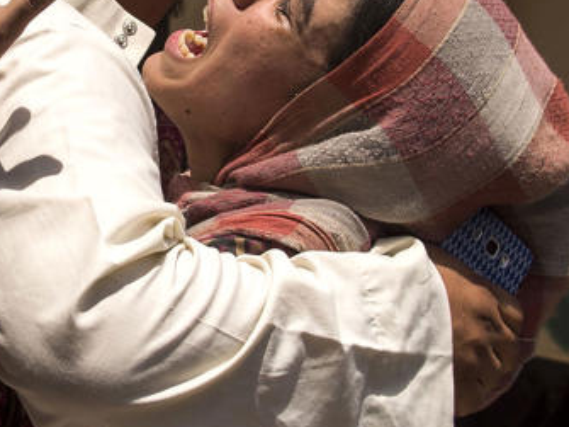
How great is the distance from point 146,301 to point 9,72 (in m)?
0.24

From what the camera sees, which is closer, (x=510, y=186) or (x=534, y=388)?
(x=510, y=186)

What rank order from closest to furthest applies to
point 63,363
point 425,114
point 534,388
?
point 63,363
point 425,114
point 534,388

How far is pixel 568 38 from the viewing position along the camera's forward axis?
2.69 metres

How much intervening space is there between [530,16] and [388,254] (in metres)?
1.40

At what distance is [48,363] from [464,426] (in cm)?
221

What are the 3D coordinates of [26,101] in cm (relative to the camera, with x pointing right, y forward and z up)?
(-20, 129, 9)

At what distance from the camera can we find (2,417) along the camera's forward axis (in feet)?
4.30

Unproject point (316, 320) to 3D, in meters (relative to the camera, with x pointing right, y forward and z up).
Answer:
(0.02, 1.31, -0.08)

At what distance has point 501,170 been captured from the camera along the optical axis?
59.1 inches

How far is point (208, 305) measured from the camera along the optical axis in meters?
1.25

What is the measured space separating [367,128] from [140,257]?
0.34 m

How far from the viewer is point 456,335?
4.94 feet

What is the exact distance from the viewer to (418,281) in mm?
1395

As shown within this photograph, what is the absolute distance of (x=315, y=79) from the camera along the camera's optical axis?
1.53 meters

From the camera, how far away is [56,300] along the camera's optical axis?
1.20 metres

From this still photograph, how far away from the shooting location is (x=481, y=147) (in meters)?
1.48

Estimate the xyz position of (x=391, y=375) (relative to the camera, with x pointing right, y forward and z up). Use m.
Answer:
(0.09, 1.36, -0.13)

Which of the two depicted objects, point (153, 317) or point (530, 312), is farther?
point (530, 312)

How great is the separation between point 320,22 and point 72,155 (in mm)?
359

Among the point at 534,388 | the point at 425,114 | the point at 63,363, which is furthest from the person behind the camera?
the point at 534,388

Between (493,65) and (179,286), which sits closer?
(179,286)

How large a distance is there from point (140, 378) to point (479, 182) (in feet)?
1.39
